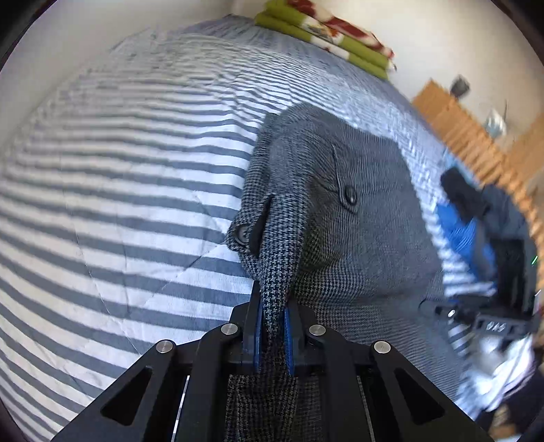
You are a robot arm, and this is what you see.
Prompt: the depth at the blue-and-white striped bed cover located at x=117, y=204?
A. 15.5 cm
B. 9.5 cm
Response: A.

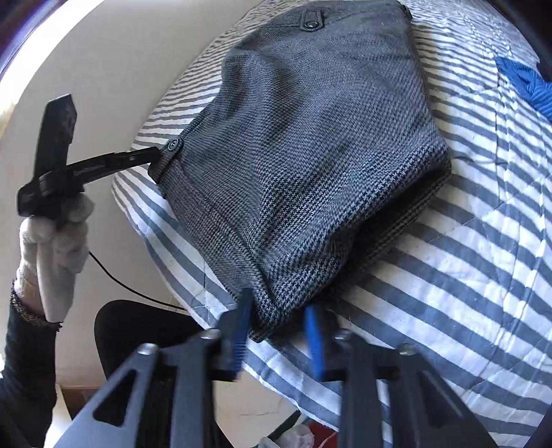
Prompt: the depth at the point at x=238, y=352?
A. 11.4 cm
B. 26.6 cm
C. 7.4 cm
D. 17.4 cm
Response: C.

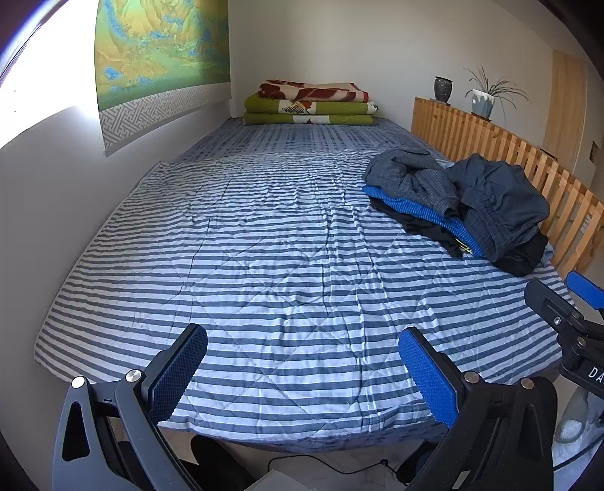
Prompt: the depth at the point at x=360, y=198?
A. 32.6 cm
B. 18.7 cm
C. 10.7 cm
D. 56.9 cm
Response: D.

